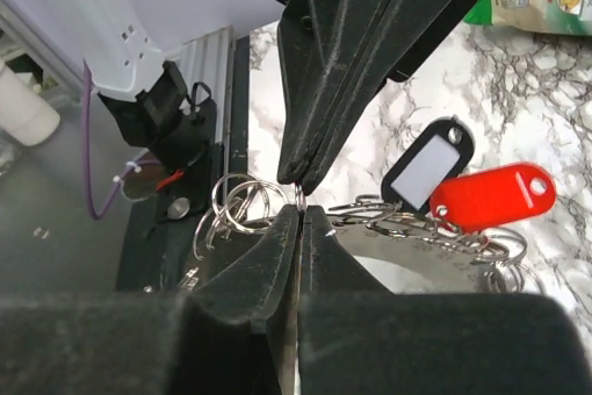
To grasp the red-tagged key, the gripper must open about 0.02 meters.
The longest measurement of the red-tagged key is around 0.05 meters.
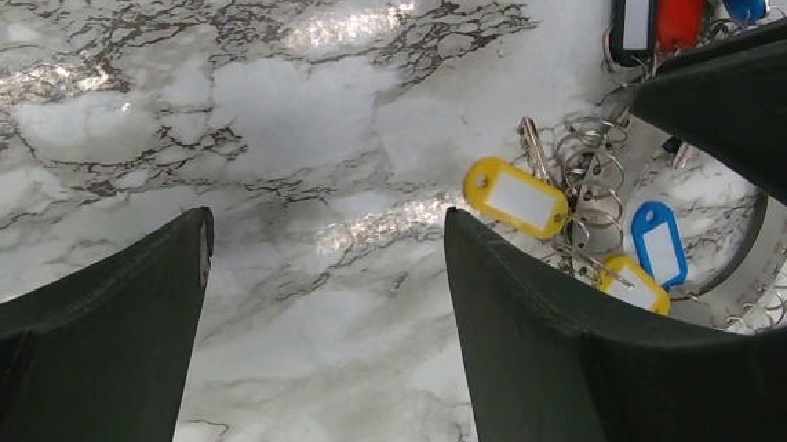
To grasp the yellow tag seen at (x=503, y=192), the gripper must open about 0.02 meters.
